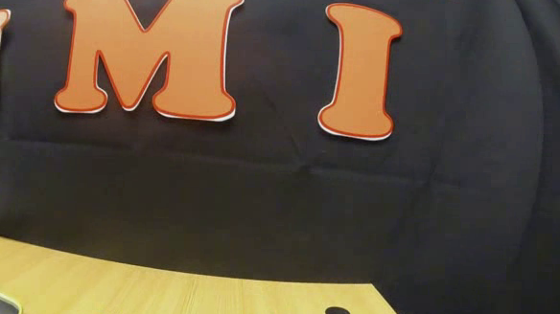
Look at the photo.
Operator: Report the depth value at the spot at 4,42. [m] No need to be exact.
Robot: That's 0.45 m.
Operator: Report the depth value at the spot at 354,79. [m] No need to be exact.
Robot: 0.57 m.
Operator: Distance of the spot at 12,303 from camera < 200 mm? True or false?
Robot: False.
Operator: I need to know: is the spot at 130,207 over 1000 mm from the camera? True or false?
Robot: False.
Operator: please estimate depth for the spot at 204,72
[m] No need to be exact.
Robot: About 0.52 m from the camera.
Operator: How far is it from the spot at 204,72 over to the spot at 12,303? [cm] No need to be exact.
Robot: About 54 cm, straight-line.
